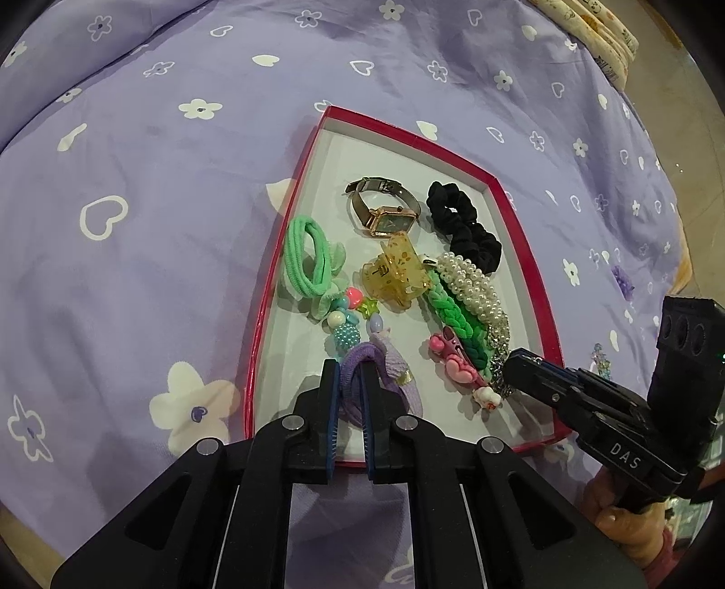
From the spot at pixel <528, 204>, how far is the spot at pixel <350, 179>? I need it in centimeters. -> As the crow flies, the spot at pixel <528, 204> to the spot at pixel <350, 179> is 28.5 cm.
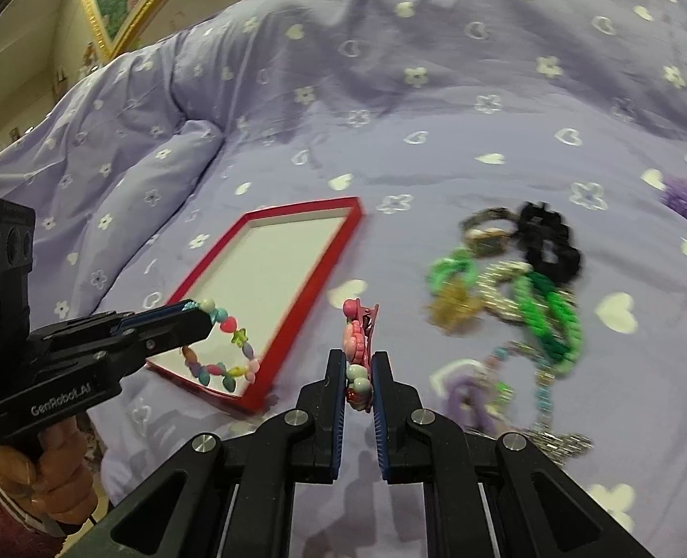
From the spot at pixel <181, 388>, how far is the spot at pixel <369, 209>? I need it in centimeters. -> As the crow flies, the spot at pixel <181, 388> to the spot at pixel <369, 209> is 31.4 cm.
